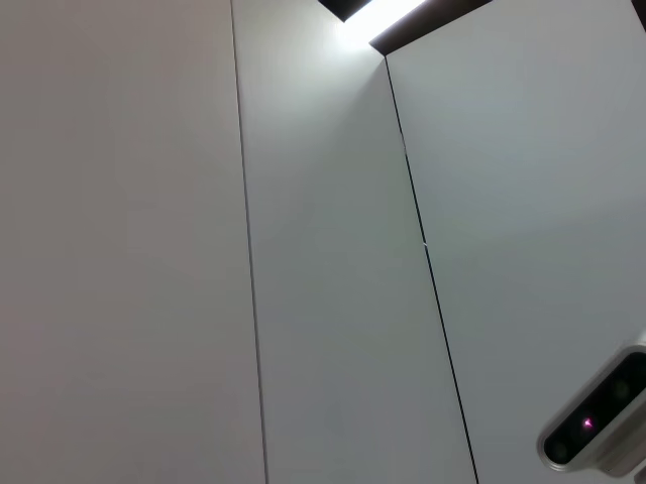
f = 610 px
Q1. Is the spot at [391, 300] farther from the camera than the spot at [196, 424], or is it the other way around?
A1. spot at [391, 300]

Q2. What's the camera's distance to the spot at [513, 99] (centimetres)? Leave out the unit.
A2. 102.8

Q3. Please tell me the depth of the spot at [96, 55] as seen from the camera. (Unit: centimetres) Leave out the unit.
A3. 60.5

Q4. Need depth of the spot at [148, 273] from the camera. (Unit: centimetres) Leave out the unit.
A4. 55.6

